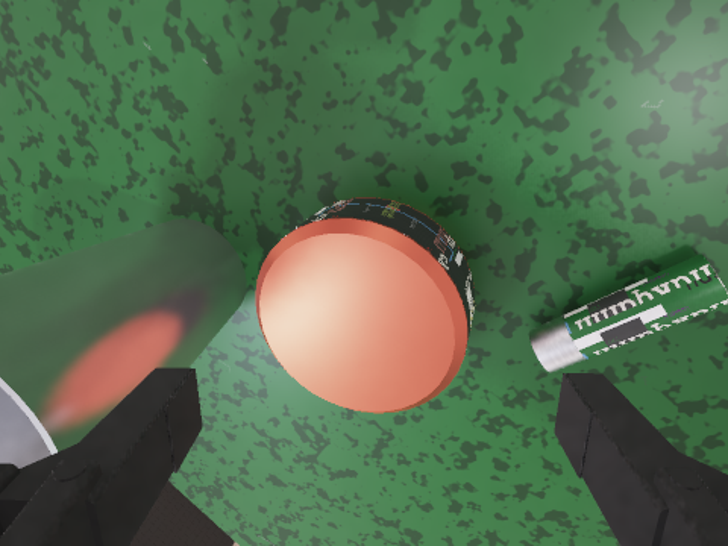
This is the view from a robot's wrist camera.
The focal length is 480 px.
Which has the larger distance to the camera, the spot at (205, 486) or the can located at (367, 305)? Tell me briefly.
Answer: The spot at (205, 486) is more distant.
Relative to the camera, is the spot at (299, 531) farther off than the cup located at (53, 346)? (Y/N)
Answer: Y.
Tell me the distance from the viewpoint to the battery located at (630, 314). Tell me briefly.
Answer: 0.163 m, roughly.
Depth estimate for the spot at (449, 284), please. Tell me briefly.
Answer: The spot at (449, 284) sits about 0.163 m away.
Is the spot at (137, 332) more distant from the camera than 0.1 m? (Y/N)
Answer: Y.
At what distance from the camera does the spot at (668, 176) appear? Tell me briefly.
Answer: 0.157 m, roughly.
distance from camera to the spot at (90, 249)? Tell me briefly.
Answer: Around 0.179 m.
